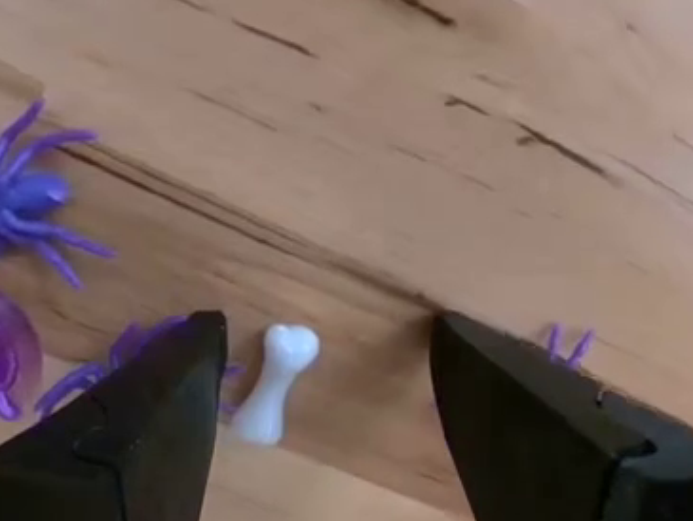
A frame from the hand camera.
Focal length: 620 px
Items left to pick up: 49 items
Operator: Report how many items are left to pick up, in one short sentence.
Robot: There are 49 items left to pick up.
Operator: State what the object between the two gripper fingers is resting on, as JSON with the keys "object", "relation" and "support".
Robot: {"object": "white toy bone", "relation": "on", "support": "wooden surface"}
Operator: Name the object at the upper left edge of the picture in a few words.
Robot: A purple toy spider
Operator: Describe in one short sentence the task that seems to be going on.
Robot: The gripper seems to be picking up a small object from a wooden surface.
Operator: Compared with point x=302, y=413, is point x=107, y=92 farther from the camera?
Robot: no
